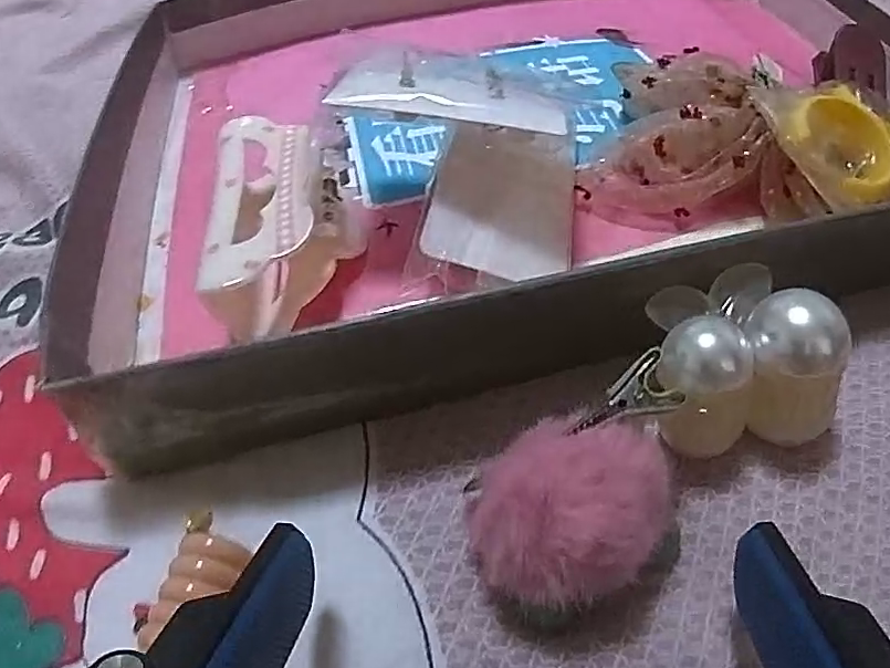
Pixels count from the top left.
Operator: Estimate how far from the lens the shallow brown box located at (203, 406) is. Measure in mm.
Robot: 137 mm
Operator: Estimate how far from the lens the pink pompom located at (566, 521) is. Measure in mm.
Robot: 112 mm
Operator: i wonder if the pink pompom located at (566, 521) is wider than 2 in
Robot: no
